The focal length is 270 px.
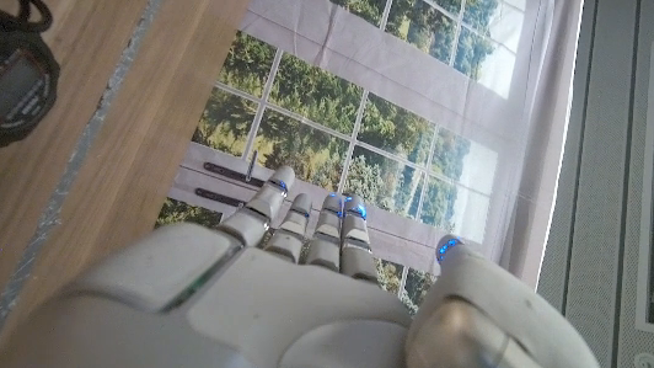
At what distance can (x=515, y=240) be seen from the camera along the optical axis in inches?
27.04

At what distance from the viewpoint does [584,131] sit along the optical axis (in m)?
1.256

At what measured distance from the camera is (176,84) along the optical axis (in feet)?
1.318

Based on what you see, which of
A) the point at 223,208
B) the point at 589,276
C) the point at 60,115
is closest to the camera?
the point at 60,115

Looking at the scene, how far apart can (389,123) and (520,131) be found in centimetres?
41.8

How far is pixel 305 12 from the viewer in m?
0.636

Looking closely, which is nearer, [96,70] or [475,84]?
[96,70]

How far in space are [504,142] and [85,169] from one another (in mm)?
847

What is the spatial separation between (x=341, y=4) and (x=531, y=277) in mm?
804

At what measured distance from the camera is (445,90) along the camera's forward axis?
2.285 ft

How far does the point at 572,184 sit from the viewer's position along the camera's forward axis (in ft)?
3.991

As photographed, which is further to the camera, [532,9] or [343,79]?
[532,9]

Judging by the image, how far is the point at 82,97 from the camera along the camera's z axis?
24.7 cm

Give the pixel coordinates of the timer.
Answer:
(1, 88)

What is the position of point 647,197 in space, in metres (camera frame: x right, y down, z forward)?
(1.223, 0.046, 0.922)

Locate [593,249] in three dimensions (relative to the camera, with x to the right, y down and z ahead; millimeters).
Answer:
(1160, 261, 1065)

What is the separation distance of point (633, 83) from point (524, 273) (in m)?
1.134

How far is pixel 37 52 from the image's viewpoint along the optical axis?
17.1cm
